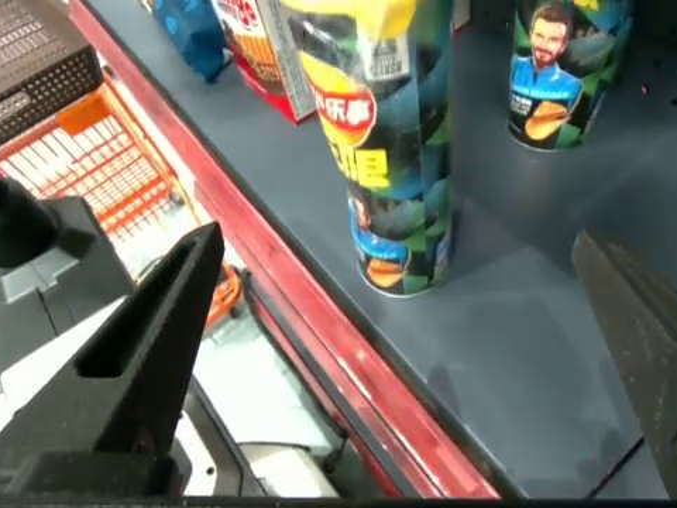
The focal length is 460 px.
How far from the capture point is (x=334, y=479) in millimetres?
1031

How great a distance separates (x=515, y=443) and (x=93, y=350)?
0.797ft

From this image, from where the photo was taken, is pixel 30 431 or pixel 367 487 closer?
pixel 30 431

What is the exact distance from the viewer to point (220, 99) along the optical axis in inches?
18.69

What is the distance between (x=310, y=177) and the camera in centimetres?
39.4

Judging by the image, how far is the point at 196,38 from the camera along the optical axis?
0.474m

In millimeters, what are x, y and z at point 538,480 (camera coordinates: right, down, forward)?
(108, 123, 245)

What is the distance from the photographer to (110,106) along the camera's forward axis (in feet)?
2.529

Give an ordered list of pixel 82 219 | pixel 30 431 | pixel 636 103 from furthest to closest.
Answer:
1. pixel 82 219
2. pixel 636 103
3. pixel 30 431

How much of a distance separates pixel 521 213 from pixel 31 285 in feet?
1.678

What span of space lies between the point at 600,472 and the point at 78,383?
0.874ft

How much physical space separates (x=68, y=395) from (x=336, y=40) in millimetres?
139

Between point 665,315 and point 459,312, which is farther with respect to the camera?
point 459,312

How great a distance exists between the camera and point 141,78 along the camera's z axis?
0.533 metres

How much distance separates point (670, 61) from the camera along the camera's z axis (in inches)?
12.97

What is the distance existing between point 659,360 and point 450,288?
9.31 inches

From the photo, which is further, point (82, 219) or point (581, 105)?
point (82, 219)

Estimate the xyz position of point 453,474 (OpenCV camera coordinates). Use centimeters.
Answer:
(6.9, 13.1, 27.2)

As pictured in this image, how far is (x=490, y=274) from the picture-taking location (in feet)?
1.044

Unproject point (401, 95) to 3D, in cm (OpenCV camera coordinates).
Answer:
(2.5, -6.3, 18.1)

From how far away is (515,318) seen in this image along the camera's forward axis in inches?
11.77

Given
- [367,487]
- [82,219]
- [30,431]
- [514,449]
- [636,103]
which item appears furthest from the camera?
[367,487]

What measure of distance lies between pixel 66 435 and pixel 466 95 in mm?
412
